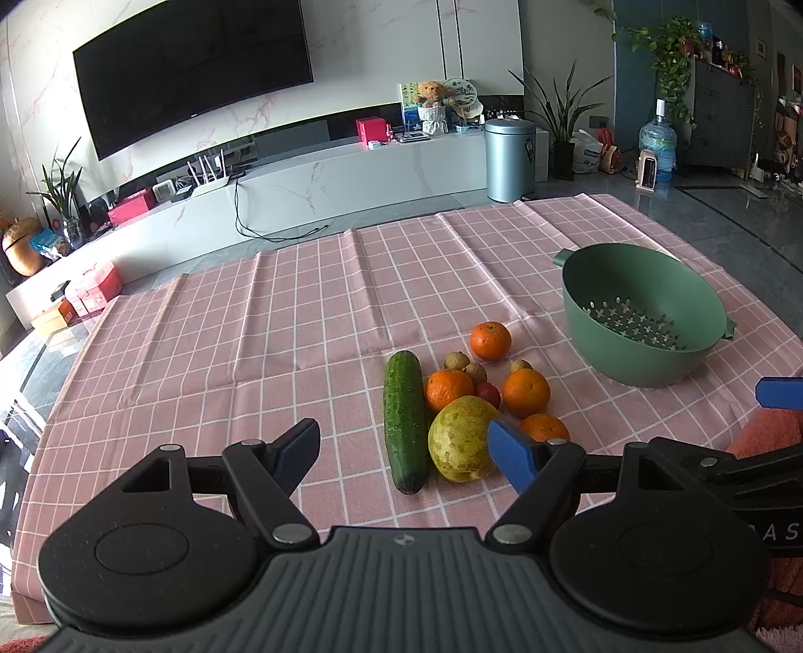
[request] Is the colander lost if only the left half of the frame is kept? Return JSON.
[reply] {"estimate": "yes"}
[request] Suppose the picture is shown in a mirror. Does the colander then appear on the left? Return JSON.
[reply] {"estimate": "yes"}
